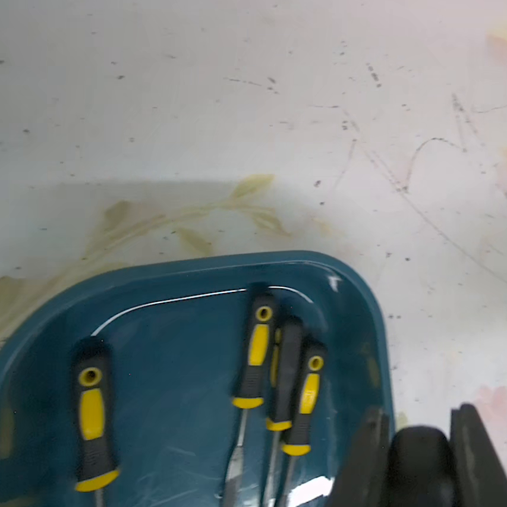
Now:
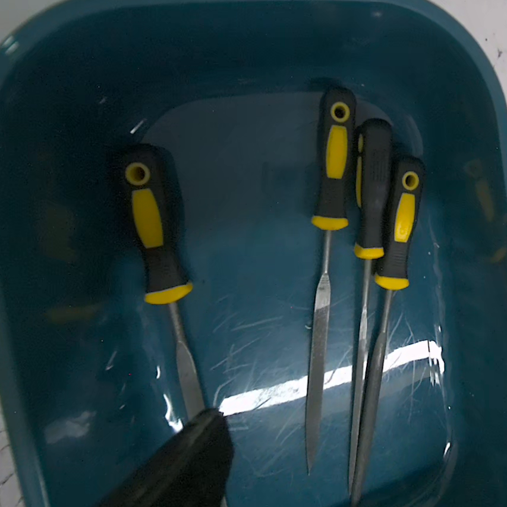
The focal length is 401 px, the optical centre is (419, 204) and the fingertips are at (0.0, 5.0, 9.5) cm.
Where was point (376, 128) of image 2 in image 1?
[291, 325]
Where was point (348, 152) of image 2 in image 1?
[267, 343]
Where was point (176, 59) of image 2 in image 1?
[142, 287]
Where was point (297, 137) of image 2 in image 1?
[227, 330]
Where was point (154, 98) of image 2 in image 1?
[115, 305]
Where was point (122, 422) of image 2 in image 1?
out of view
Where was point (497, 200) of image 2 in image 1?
[379, 374]
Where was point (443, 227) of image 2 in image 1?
[340, 396]
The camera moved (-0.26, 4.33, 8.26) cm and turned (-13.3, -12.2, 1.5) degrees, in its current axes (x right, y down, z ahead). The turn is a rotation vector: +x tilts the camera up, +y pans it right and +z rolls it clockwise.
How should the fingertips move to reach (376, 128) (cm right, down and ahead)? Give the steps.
Same point in image 1: (291, 325)
Lens distortion: small, but non-square pixels can throw off triangulation
Depth ≈ 18.3 cm
Right of the camera ≈ -2.0 cm
Down from the camera ≈ -3.2 cm
Offset = (right, down, depth) − fingertips = (-2.0, -3.2, 18.3) − (0.0, 5.0, 9.5) = (-2.0, -8.2, 8.8) cm
Is that point where the fingertips would close? no
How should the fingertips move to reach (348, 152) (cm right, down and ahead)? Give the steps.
Same point in image 1: (267, 343)
Lens distortion: small, but non-square pixels can throw off triangulation
Depth ≈ 18.5 cm
Right of the camera ≈ -3.3 cm
Down from the camera ≈ -2.2 cm
Offset = (right, down, depth) − fingertips = (-3.3, -2.2, 18.5) − (0.0, 5.0, 9.5) = (-3.3, -7.2, 9.0) cm
Is that point where the fingertips would close? no
